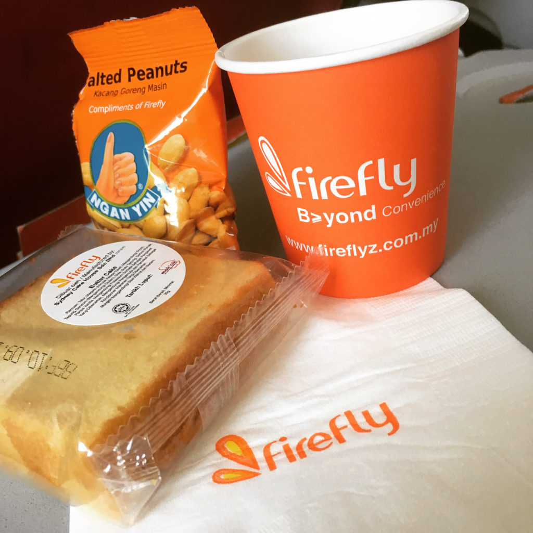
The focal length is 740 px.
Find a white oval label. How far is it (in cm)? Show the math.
Location: (113, 283)
Edge pixels: (40, 303), (184, 263)
Apparent span = sqrt((184 - 40)**2 + (303 - 263)**2) = 149 px
Physical span ~ 4.3 cm
Distance = focal length * physical span / apparent span = 740 * 4.3 / 149 = 21.4 cm
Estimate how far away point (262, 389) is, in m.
0.198
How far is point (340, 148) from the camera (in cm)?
19.6
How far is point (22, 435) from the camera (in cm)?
18.2
